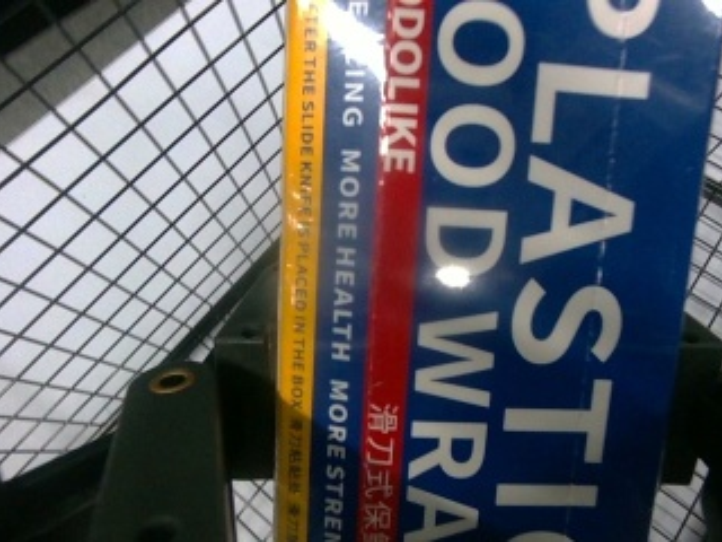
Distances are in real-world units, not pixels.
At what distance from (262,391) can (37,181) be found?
0.236m

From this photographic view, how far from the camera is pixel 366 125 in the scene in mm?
53

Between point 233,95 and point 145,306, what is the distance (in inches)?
4.45

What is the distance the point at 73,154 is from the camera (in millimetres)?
250

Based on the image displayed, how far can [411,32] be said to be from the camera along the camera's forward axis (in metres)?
0.051

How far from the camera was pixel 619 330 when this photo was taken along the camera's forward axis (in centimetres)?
5.4

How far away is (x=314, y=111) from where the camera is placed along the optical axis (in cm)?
5.3

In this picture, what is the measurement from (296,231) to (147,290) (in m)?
0.189

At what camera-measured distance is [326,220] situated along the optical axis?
5.5 cm

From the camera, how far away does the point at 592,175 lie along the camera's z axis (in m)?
0.052

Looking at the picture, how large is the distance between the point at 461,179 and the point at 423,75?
12mm

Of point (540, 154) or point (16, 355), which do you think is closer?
point (540, 154)

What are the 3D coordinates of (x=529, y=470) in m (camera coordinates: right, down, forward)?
(0.020, 0.024, 0.057)

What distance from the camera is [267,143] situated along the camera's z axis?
0.245 metres

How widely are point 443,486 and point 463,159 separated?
0.126ft

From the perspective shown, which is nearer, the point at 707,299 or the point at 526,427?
the point at 526,427

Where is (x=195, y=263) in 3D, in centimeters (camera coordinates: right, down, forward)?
(-7.2, -0.4, 22.1)

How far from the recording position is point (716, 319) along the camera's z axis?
195mm

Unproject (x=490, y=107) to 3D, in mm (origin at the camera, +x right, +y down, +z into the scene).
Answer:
(14, -18, 52)

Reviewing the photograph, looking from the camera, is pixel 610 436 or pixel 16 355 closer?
pixel 610 436

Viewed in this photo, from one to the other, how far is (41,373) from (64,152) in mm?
108
